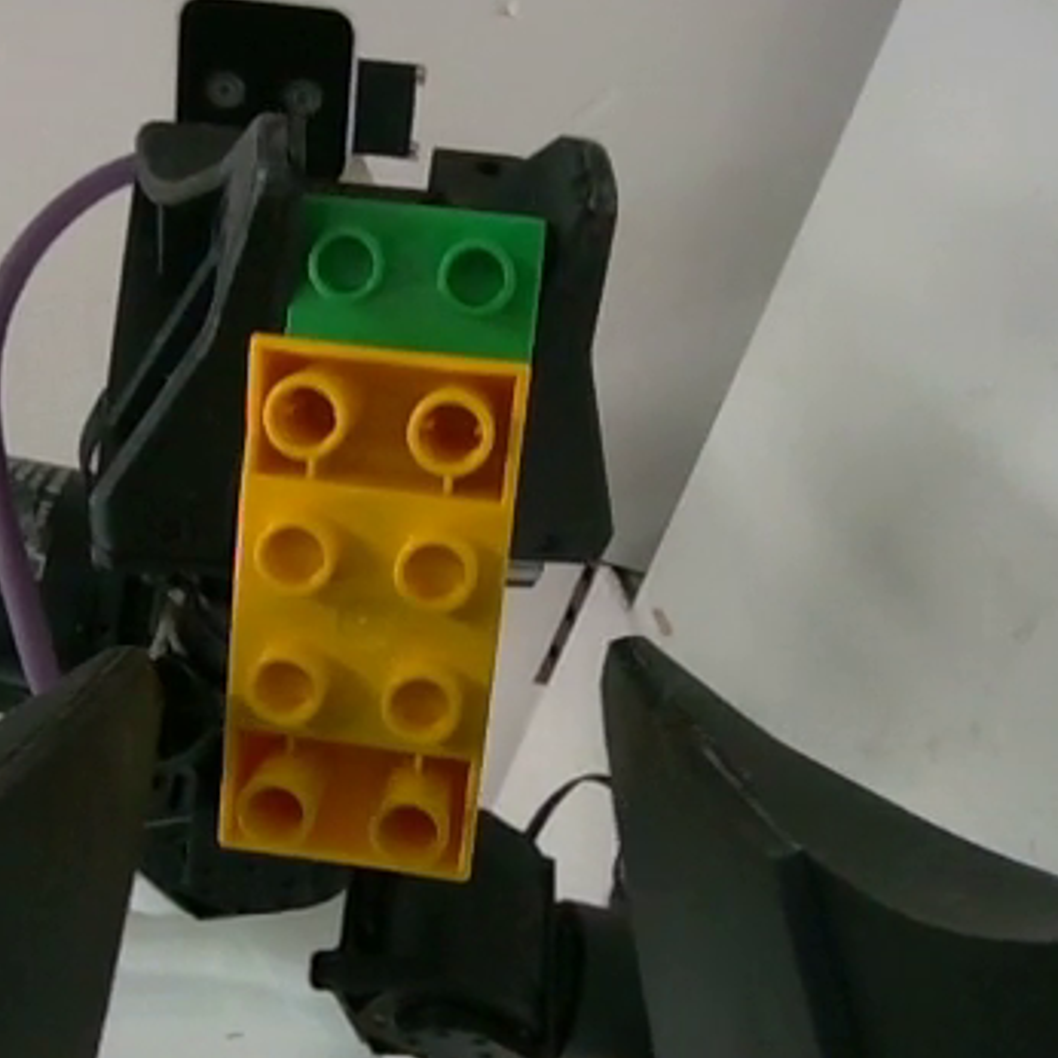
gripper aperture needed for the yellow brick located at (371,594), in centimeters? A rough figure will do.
3 cm.

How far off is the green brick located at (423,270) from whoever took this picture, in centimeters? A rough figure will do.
14 cm.

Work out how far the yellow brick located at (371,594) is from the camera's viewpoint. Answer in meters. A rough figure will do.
0.14 m.

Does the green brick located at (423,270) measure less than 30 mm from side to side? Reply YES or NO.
YES.

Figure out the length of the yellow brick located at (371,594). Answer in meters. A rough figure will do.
0.06 m.

